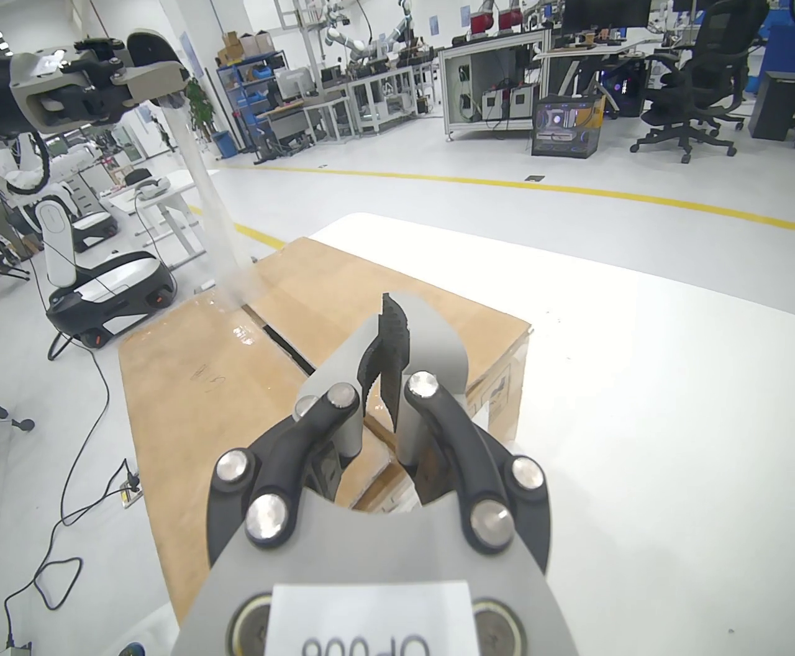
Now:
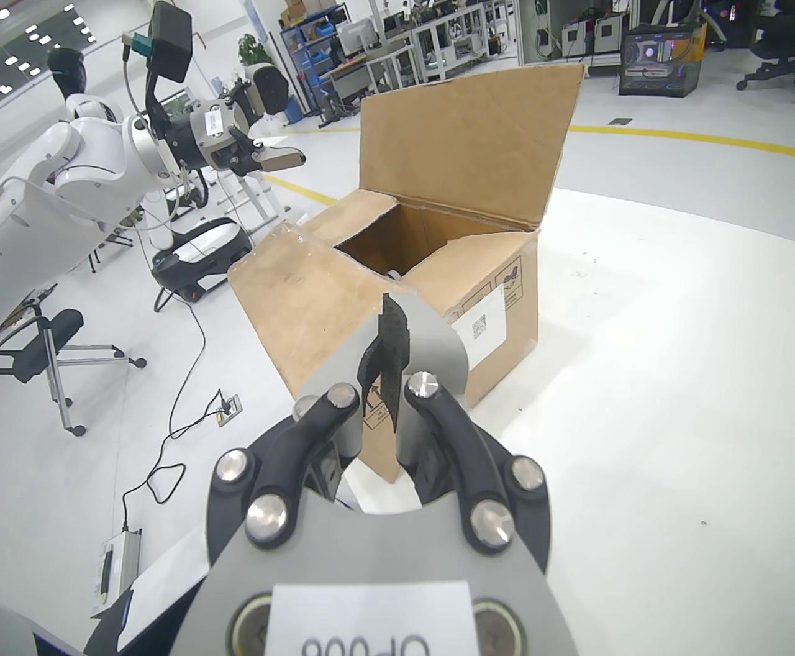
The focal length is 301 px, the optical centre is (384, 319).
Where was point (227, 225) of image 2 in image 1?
[144, 260]
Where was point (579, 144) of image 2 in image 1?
[502, 197]
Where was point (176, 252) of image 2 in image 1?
[79, 290]
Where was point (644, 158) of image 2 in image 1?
[559, 209]
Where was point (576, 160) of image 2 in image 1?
[502, 210]
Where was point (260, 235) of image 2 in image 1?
[184, 272]
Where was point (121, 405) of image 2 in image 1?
[1, 481]
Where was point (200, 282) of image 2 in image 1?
[106, 325]
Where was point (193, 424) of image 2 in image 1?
[91, 506]
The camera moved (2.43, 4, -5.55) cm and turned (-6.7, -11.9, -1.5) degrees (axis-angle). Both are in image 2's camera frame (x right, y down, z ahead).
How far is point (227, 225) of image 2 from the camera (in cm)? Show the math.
Match in image 1: (144, 260)
Lens distortion: small
Corrected for the turn = (144, 260) rotated by (6.7, 11.9, 1.5) degrees = (230, 227)
Parallax in x = 230 − 227 = 3 px, too small to triangulate
Depth by eye ≈ 212.3 cm
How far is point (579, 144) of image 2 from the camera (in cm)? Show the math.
Match in image 1: (502, 197)
Lens distortion: too large to triangulate
Depth by eye ≈ 183.0 cm
